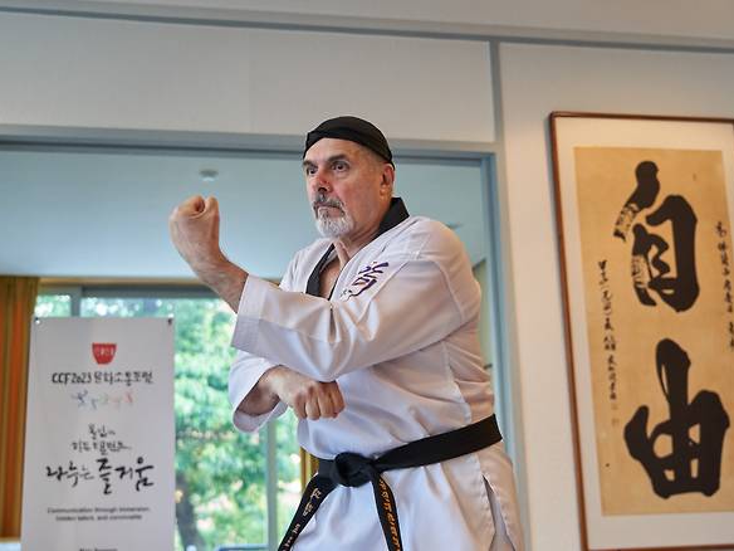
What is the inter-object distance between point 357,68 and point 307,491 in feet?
6.61

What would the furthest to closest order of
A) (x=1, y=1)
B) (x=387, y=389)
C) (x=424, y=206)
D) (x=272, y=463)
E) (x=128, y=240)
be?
(x=272, y=463) → (x=128, y=240) → (x=424, y=206) → (x=1, y=1) → (x=387, y=389)

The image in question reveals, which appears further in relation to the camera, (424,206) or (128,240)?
(128,240)

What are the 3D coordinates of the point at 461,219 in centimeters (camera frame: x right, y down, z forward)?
(40, -23, 413)

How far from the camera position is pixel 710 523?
10.3 ft

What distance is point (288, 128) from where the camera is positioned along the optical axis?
3131 millimetres

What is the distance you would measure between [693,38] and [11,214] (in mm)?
3587

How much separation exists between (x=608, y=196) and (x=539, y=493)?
1.00m

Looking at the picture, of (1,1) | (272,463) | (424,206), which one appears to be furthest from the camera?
(272,463)

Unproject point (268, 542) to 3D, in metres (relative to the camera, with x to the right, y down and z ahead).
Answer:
(-0.71, 1.92, 7.04)

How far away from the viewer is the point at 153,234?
582 cm

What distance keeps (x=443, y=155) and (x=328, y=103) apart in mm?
415

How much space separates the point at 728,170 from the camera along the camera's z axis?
3.39 m

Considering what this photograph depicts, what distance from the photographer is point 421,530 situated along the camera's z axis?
1366 millimetres

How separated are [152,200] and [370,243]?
12.2 ft

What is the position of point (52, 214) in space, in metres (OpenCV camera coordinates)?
(-1.71, -0.33, 5.32)

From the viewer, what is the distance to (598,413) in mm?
3149

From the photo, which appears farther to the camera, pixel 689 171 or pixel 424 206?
pixel 424 206

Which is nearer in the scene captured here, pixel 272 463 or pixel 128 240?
pixel 128 240

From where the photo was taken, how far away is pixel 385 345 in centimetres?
131

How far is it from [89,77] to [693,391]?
7.13 feet

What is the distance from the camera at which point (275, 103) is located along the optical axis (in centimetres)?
314

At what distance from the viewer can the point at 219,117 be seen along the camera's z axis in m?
3.10
